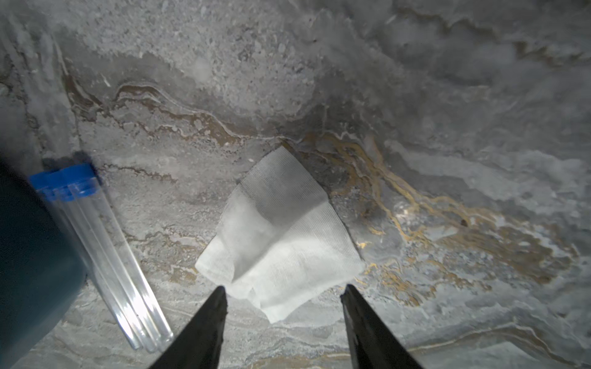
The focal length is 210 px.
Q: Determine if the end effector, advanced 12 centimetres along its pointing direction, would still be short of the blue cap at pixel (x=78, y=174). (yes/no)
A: no
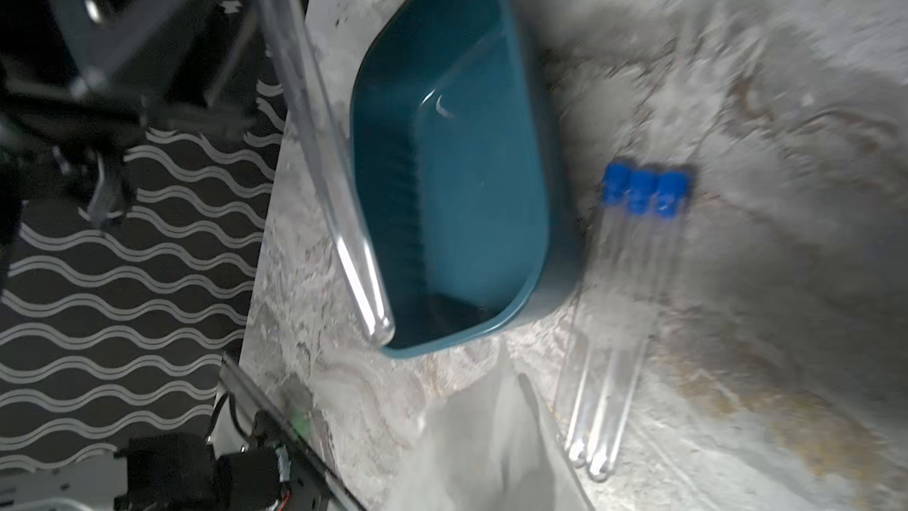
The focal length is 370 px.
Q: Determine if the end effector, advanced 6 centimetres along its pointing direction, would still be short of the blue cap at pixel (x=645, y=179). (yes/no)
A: yes
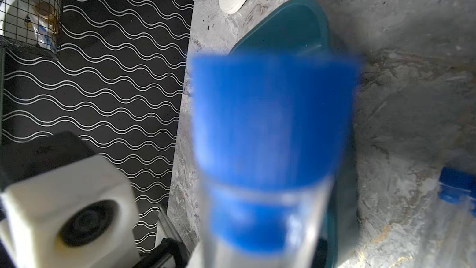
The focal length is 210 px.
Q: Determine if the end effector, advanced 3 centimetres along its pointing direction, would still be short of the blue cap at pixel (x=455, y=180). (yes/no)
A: yes
